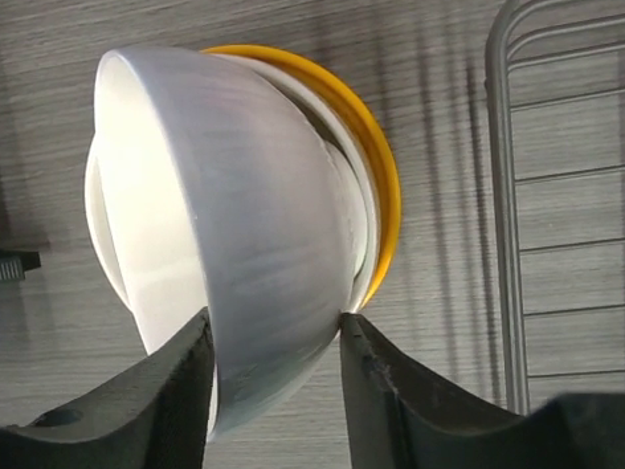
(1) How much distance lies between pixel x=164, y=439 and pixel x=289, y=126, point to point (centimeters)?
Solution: 8.5
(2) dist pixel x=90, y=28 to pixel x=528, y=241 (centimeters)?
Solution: 23.3
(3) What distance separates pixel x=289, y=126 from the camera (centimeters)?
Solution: 13.5
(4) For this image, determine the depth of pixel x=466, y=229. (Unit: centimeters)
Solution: 24.7
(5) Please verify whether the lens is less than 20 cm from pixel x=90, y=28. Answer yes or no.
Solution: No.
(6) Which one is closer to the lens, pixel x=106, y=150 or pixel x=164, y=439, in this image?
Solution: pixel x=164, y=439
